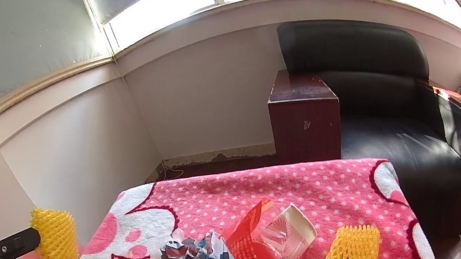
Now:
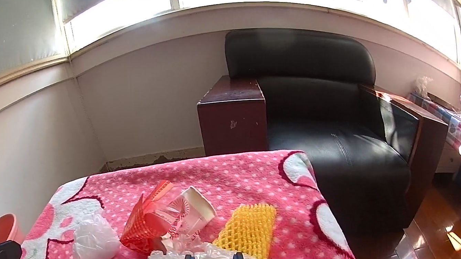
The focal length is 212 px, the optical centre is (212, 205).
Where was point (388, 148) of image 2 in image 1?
[449, 149]
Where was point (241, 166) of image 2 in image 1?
[332, 177]
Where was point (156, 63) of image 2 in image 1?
[208, 59]
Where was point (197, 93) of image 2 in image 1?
[253, 89]
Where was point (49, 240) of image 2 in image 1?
[113, 256]
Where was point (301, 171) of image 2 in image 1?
[392, 185]
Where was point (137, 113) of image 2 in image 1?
[192, 111]
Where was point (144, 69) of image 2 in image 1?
[196, 65]
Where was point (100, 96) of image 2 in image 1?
[152, 95]
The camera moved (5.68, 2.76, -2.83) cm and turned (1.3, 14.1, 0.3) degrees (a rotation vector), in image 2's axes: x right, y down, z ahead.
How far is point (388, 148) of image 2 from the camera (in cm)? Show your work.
In image 1: (449, 149)
Lens distortion: too large to triangulate
Depth ≈ 58.3 cm
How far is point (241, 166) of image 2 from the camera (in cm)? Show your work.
In image 1: (332, 177)
Lens distortion: too large to triangulate
Depth ≈ 33.5 cm
